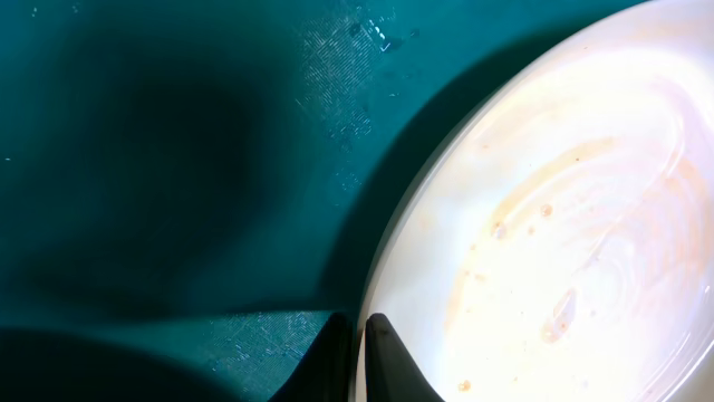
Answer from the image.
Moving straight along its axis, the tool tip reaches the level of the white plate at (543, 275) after 2.4 centimetres.
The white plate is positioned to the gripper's right.
